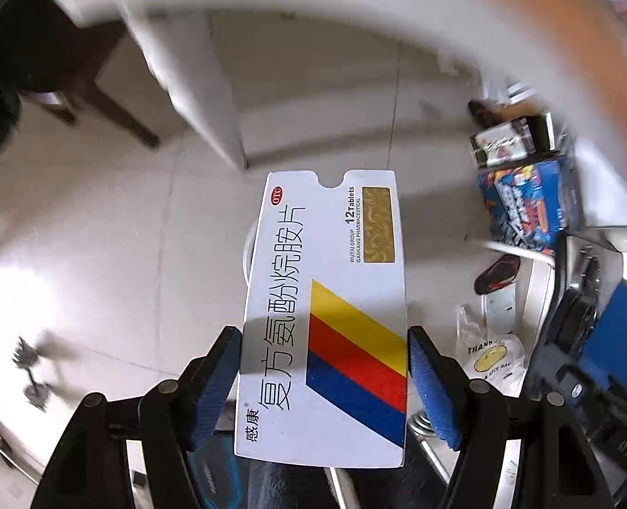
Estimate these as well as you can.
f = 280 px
| tiled floor in frame | Yep. |
| white smiley bag position in the image | 490,356 |
| white medicine box (x, y) | 325,310 |
| the point at 436,207 distance from viewpoint | 0.786 meters. |
| est. distance the point at 470,158 to the point at 131,295 | 1.137 meters. |
| blue printed carton pixel | 532,209 |
